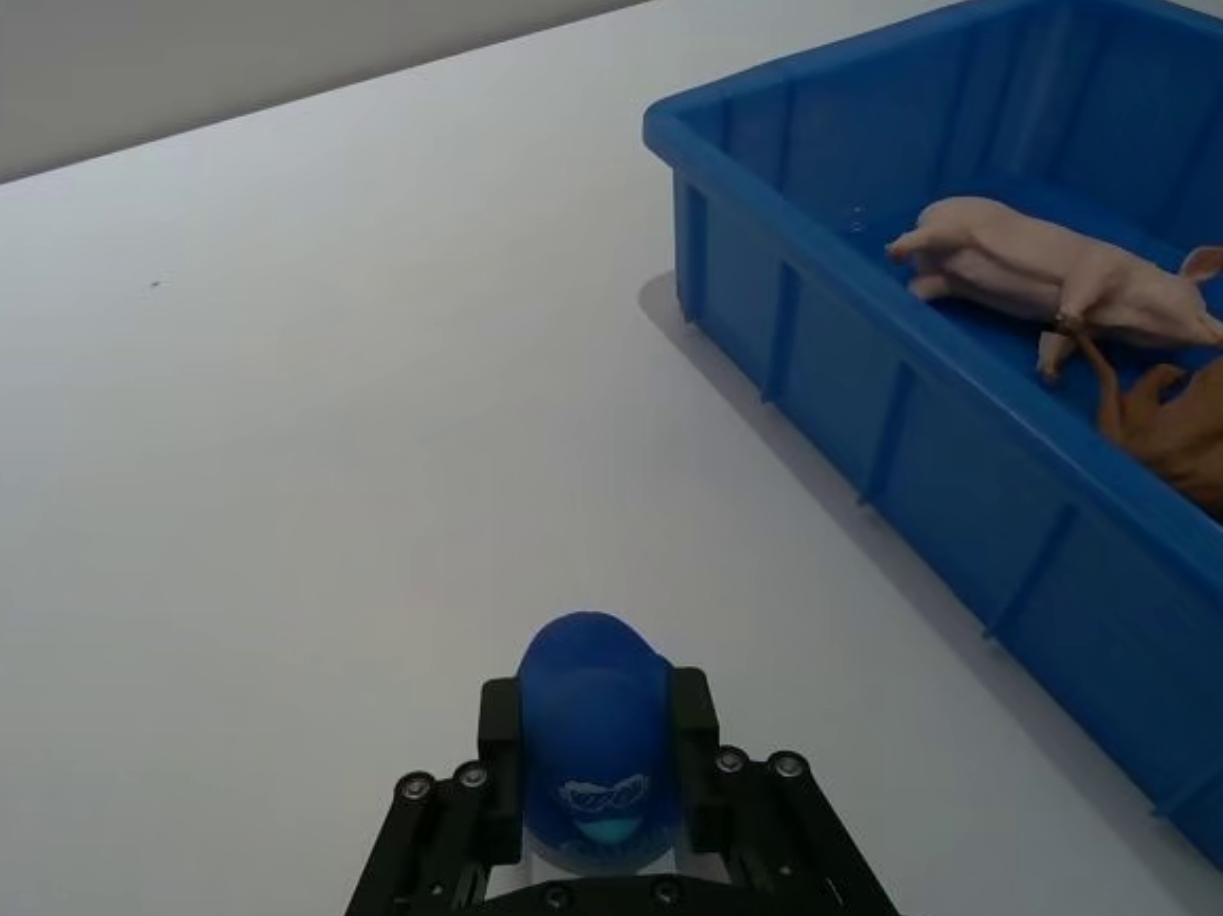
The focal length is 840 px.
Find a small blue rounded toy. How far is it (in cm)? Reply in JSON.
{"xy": [591, 743], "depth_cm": 15.1}
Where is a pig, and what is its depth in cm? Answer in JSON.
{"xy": [1044, 267], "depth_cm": 24.6}
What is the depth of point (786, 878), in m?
0.126
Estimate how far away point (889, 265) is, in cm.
28.7
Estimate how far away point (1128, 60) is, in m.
0.272
